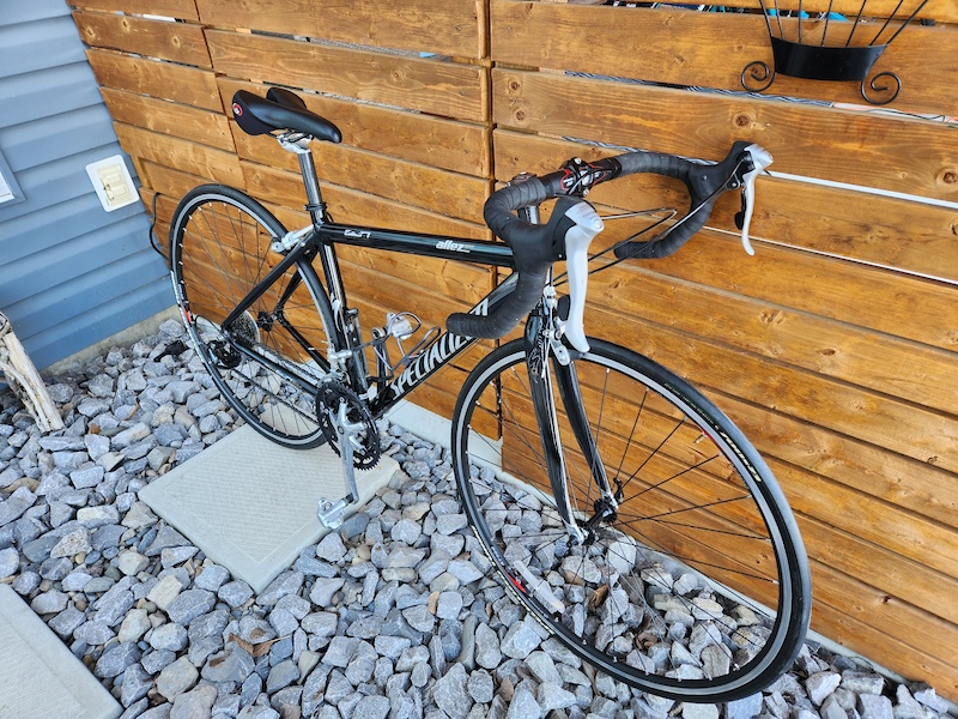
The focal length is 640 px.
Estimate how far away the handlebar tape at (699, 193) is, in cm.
96.2
